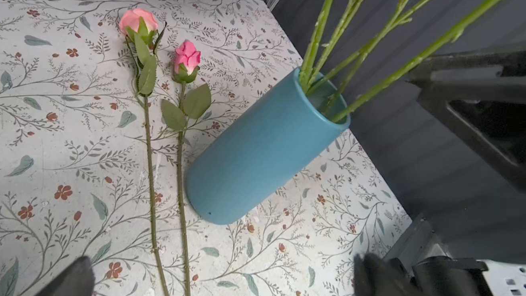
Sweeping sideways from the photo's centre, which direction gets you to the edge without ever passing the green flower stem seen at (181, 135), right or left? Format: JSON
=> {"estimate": "right"}
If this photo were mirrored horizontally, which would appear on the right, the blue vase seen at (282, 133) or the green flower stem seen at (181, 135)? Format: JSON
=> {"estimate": "the green flower stem"}
